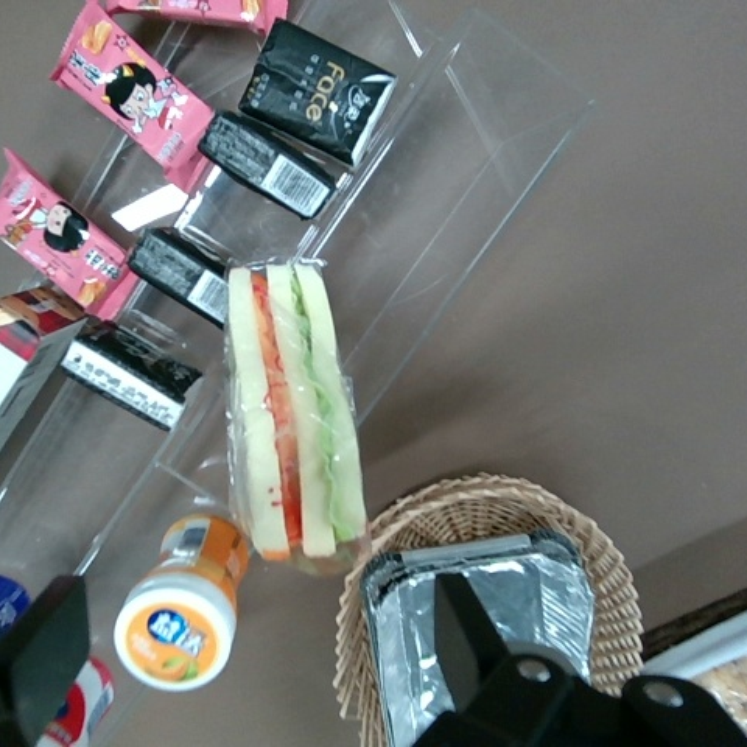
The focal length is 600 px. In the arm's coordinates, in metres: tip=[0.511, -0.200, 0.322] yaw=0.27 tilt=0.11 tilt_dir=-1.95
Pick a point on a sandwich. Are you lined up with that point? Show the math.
Sandwich: pixel (294, 450)
Spot straight below the gripper: (297, 450)
Gap right in the image: about -0.001 m
Gap up in the image: about -0.001 m
Image right, in the arm's axes = (cos(yaw), sin(yaw)) = (cos(0.27), sin(0.27)) = (0.964, 0.267)
Image up, in the arm's axes = (-sin(yaw), cos(yaw)) = (-0.267, 0.964)
Move = gap right * image right + gap up * image up = -0.001 * (0.964, 0.267) + (-0.001) * (-0.267, 0.964) = (-0.001, -0.001) m
Target = tip + move = (0.511, -0.200) + (-0.001, -0.001) = (0.510, -0.201) m
Length of the move = sqrt((-0.001)^2 + (-0.001)^2) = 0.001 m
Lined up (within 0.02 m)? 0.001 < 0.02, so yes
